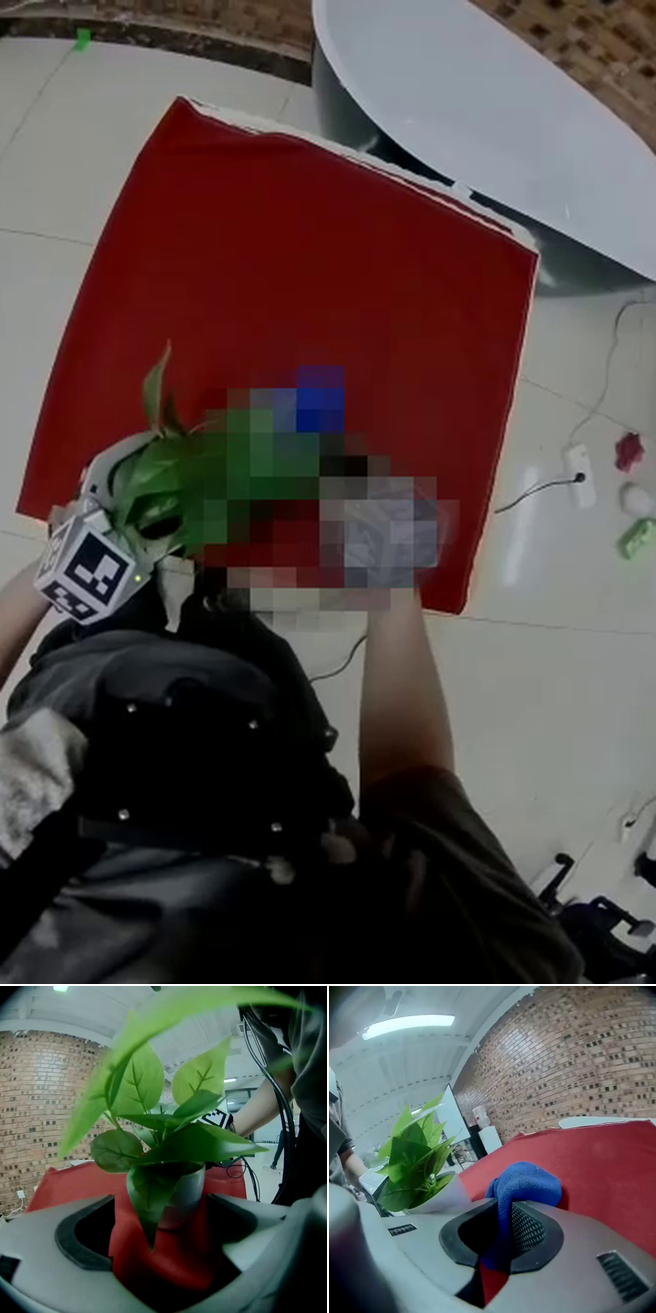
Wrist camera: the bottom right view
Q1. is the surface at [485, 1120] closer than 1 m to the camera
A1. No

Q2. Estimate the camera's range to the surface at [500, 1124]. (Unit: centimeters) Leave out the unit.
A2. 215.1

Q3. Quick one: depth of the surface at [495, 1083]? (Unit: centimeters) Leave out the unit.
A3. 172.5

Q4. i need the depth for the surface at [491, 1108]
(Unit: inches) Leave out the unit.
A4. 83.3

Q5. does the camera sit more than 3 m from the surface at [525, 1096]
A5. No

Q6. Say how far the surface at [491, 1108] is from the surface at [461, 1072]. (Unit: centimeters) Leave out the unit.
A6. 155.7

